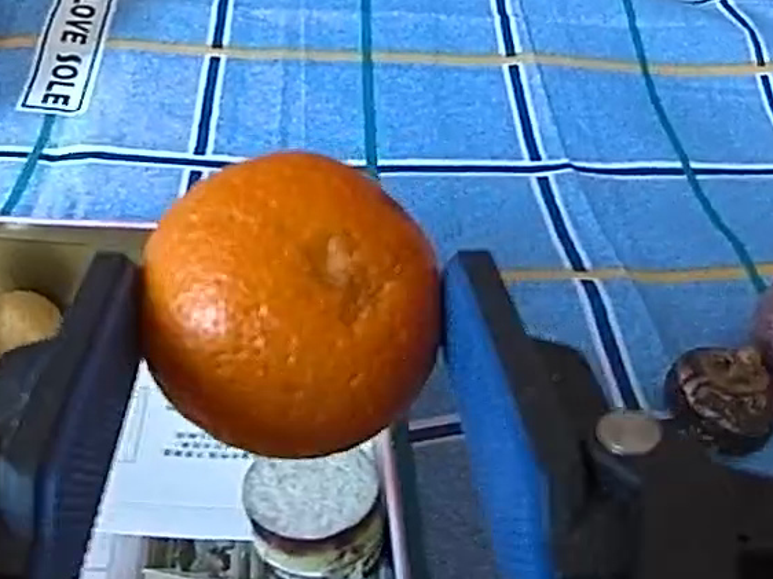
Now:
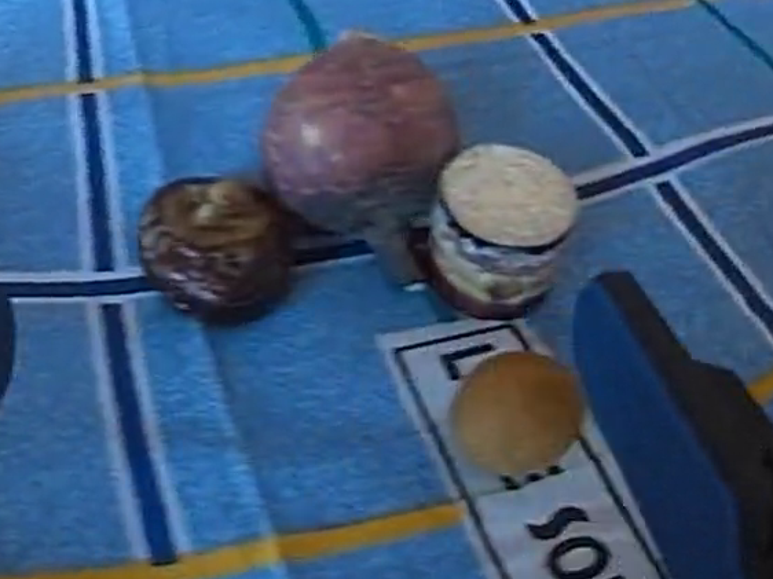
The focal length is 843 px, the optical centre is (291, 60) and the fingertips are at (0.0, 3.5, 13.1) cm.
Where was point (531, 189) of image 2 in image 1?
out of view
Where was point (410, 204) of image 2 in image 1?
out of view
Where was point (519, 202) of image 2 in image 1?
out of view
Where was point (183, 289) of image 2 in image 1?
[716, 424]
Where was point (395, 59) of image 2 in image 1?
out of view
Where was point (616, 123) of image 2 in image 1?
out of view
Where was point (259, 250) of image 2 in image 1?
[768, 399]
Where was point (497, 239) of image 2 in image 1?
out of view
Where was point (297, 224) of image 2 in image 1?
out of view
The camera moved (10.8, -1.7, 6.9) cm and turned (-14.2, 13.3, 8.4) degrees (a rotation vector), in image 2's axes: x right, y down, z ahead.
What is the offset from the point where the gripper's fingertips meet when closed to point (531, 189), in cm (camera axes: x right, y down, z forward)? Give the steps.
In image 1: out of view, so can't triangulate
Depth: about 18.8 cm
Right of the camera: about 5.6 cm
Down from the camera: about 3.0 cm
Offset = (right, down, depth) - fingertips = (5.6, 3.0, 18.8) - (0.0, 3.5, 13.1) = (5.6, -0.5, 5.7) cm
Between the fingers? no
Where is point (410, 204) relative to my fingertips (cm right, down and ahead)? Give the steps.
In image 1: out of view, so can't triangulate
Depth: about 19.6 cm
Right of the camera = (x - centre x) * depth / focal length = (410 - 291) * 19.6 / 843 = 2.8 cm
Down from the camera = (y - centre y) * depth / focal length = (204 - 60) * 19.6 / 843 = 3.3 cm
Offset = (right, down, depth) - fingertips = (2.8, 3.3, 19.6) - (0.0, 3.5, 13.1) = (2.8, -0.2, 6.5) cm
Between the fingers? no
